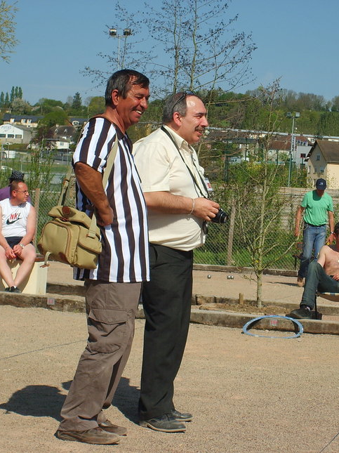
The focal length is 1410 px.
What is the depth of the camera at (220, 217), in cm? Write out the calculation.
Endpoints: (223, 210), (214, 223)
Actual size ≈ 7.8 cm
Size in the image = √((223 - 214)² + (223 - 210)²) = 16 px
Depth = focal length × actual size / size in the image = 1410 × 7.8 / 16 = 687.4 cm
